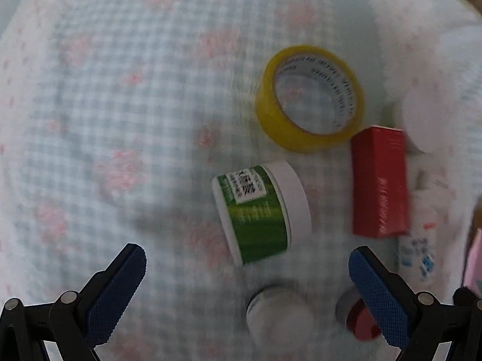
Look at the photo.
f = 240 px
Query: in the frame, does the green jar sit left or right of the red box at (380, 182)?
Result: Left
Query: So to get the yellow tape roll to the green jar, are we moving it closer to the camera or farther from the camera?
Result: Closer
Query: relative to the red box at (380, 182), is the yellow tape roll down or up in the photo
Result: Up
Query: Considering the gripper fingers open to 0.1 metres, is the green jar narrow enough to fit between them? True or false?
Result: True
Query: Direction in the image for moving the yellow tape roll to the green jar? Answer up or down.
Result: Down
